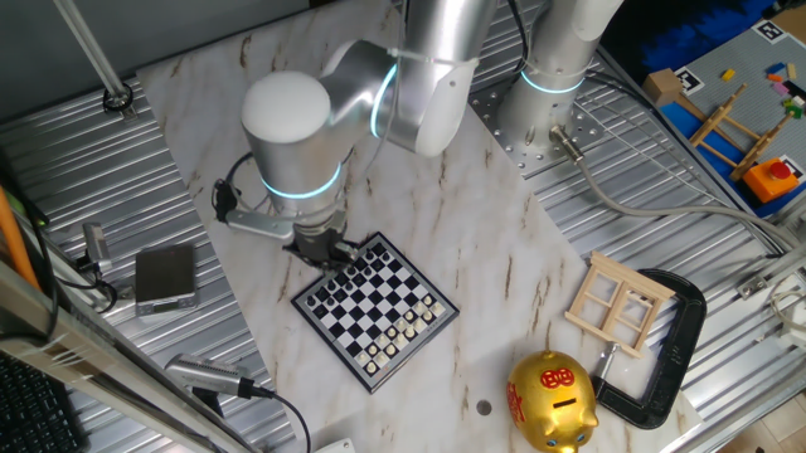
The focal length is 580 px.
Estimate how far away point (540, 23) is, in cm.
99.3
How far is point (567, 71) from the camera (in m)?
1.031
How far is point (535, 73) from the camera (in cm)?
106.1
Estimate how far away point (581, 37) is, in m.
0.959
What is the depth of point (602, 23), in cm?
94.9
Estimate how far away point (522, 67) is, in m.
1.094
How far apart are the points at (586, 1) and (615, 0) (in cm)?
6.6
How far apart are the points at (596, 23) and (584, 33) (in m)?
0.023
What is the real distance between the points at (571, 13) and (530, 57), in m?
0.140
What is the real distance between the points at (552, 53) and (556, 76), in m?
0.052
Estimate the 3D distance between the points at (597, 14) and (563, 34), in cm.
6.7
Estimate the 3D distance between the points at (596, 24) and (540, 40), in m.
0.099
